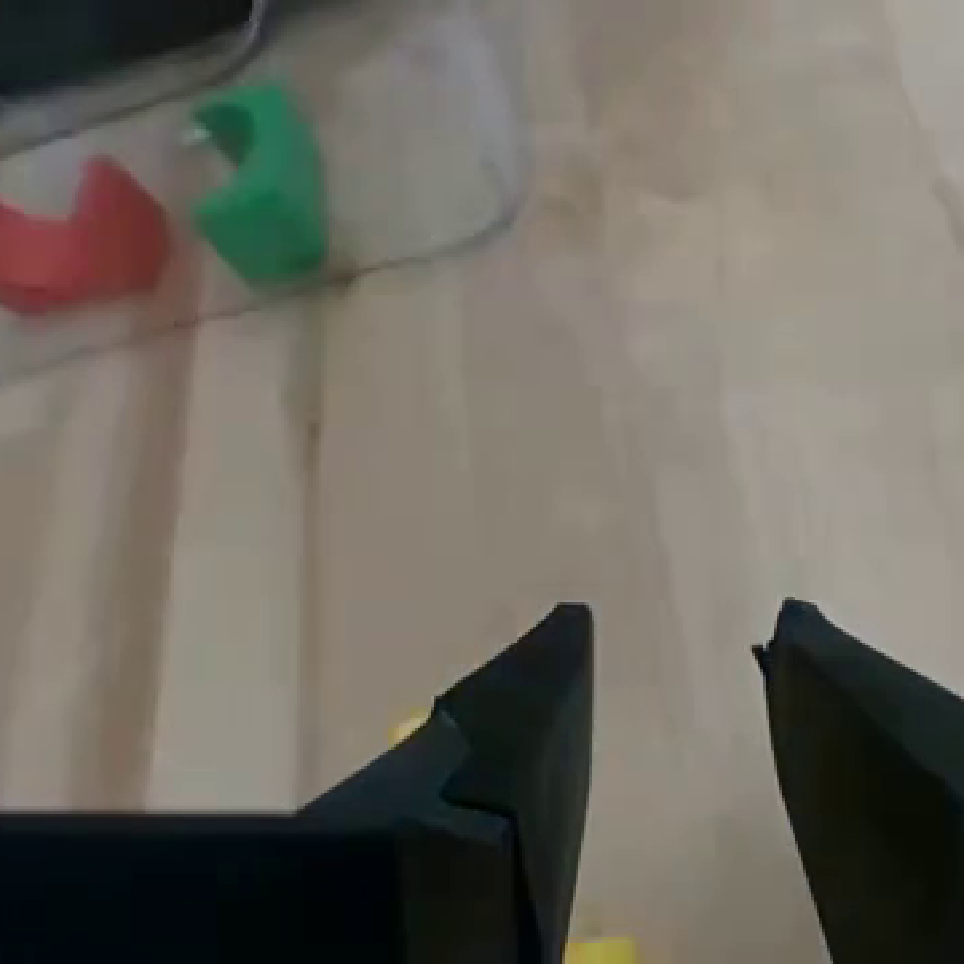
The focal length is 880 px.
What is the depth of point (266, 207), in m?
0.266
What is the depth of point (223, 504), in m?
0.256
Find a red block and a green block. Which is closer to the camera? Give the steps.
Red block: at (41, 263), depth ≈ 30.0 cm
Green block: at (261, 215), depth ≈ 26.8 cm
Depths: 26.8 < 30.0
Closer to the camera: green block
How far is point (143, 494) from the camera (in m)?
0.265
